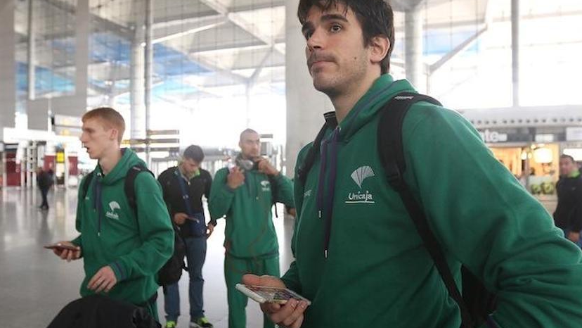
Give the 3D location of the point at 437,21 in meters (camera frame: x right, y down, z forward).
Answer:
(6.79, -6.60, 22.04)

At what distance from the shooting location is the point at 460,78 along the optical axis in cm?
2191

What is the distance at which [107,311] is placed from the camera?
2.17 m

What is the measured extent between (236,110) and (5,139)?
52.3 ft

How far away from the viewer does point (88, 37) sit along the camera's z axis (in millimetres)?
29491

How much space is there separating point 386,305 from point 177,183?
16.2ft

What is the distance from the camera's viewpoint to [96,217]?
9.58 ft

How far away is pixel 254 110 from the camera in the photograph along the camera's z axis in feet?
111

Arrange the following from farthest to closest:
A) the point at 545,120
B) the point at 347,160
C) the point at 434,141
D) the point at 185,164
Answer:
1. the point at 545,120
2. the point at 185,164
3. the point at 347,160
4. the point at 434,141

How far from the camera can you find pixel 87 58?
2934 cm

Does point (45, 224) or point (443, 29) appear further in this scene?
point (443, 29)

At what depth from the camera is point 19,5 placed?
3293 centimetres

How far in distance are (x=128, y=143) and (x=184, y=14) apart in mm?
9078

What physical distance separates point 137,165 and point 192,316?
2757 millimetres

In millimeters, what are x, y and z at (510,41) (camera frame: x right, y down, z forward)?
(10204, -5699, 22125)

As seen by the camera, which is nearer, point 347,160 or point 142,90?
point 347,160

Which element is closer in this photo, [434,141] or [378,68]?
[434,141]

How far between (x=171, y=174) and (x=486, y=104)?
17.3 metres

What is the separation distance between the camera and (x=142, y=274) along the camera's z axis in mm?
2675

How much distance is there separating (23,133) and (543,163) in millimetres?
32107

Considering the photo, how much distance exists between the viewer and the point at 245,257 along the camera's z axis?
4.36 metres

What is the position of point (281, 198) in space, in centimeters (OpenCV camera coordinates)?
(-10, 36, 486)

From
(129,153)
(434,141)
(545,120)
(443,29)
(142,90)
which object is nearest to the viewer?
(434,141)
